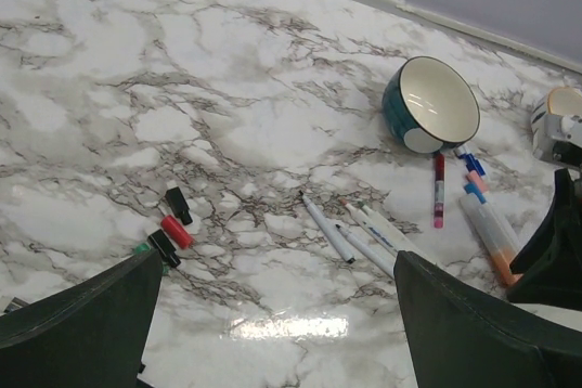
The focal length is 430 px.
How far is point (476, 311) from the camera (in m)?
0.089
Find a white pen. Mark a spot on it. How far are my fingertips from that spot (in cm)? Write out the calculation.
Where the fingertips would meet: pixel (277, 260), depth ≈ 14.9 cm
White pen: pixel (330, 231), depth ≈ 42.2 cm
Ahead = object depth - fingertip depth = 42.2 - 14.9 = 27.3 cm
Right of the fingertips ≈ 4.1 cm
Down from the fingertips ≈ 0.6 cm
Total distance = √(ahead² + right² + down²) = √(27.3² + 4.1² + 0.6²) = 27.6 cm
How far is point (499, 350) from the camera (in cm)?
7.4
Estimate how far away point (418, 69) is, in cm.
49.8
